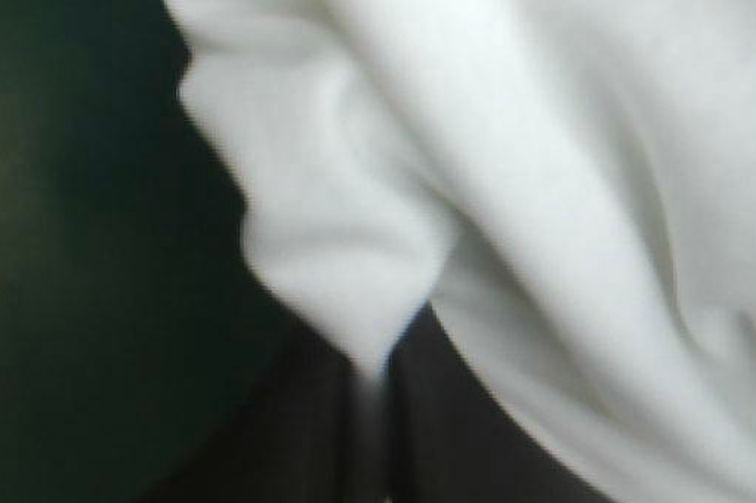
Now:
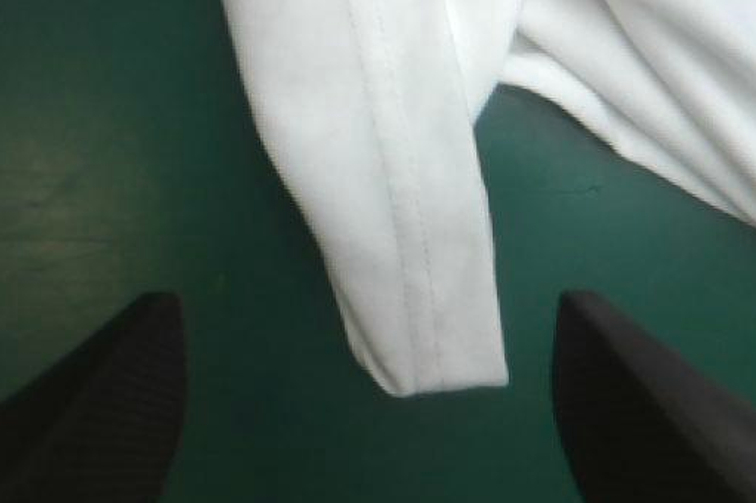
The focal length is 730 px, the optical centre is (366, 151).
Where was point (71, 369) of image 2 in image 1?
on the gripper
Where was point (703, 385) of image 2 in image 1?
on the gripper
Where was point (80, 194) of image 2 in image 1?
out of view
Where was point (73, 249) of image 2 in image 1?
out of view
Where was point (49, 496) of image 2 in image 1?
on the gripper
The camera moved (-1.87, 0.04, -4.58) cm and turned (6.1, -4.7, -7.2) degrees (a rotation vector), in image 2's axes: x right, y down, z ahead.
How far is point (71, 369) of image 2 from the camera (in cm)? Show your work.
Same point in image 1: it moves with the camera, so can't triangulate
Depth by eye ≈ 9.1 cm
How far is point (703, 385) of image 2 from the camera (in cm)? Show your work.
Same point in image 1: it moves with the camera, so can't triangulate
Depth by eye ≈ 8.8 cm
